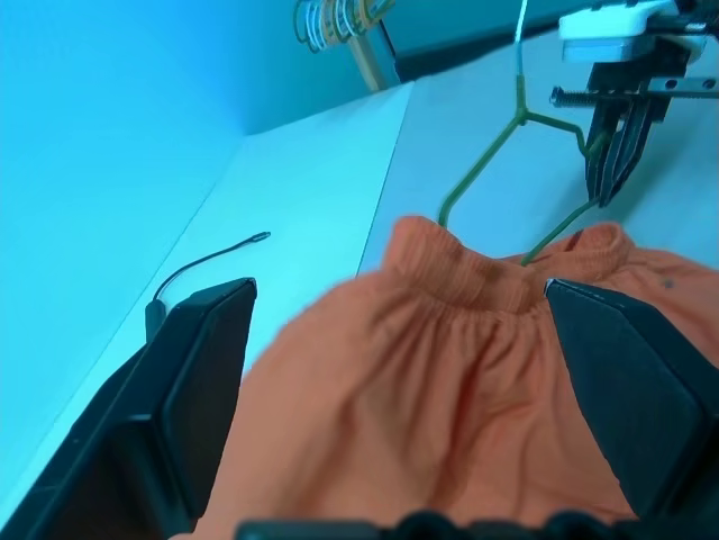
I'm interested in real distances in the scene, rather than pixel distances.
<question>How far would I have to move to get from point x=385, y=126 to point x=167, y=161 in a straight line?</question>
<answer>373 mm</answer>
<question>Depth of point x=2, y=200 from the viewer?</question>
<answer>540 mm</answer>
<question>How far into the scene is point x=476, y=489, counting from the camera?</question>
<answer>247 mm</answer>
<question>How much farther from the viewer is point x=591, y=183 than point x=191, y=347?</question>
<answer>266 mm</answer>
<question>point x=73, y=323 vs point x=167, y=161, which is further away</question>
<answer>point x=167, y=161</answer>
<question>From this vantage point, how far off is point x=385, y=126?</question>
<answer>705 mm</answer>
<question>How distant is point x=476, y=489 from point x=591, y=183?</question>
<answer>238 mm</answer>
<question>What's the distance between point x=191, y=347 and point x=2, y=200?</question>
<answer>635 mm</answer>
